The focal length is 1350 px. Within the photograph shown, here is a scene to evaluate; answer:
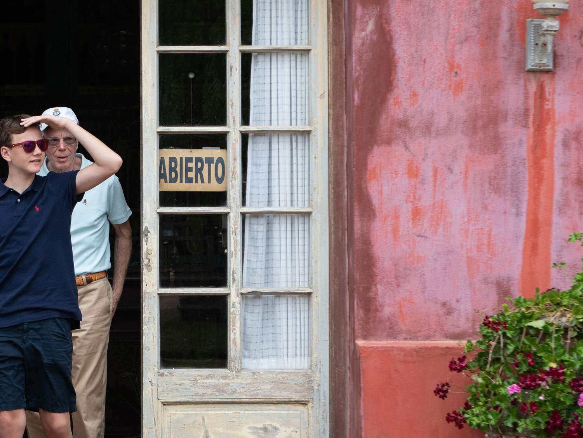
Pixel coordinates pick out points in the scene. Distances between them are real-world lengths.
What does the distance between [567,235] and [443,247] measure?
1.86ft

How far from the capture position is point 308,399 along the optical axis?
6.68 metres

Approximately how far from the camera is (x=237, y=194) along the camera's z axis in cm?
660

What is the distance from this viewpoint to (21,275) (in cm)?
564

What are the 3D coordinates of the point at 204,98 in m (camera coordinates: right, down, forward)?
(-0.42, -0.59, 6.59)

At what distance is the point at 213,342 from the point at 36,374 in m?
1.22

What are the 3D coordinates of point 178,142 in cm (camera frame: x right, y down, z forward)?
(-55, -37, 658)

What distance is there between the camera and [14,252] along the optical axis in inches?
222

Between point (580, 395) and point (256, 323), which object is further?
point (256, 323)

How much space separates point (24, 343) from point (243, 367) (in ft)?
4.53

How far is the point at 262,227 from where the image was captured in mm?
6657

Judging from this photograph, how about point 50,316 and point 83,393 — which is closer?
point 50,316

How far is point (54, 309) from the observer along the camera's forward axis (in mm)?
5675

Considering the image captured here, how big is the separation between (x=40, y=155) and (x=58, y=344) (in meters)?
0.80

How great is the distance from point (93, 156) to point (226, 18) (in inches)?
50.9

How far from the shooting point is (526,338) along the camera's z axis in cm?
583

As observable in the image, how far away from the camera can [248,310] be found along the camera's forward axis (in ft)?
21.8

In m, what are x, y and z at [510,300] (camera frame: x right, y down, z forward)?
(0.99, 0.37, 6.38)

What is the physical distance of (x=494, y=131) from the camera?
251 inches

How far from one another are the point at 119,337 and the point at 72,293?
11.6 ft

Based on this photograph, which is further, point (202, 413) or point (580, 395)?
point (202, 413)
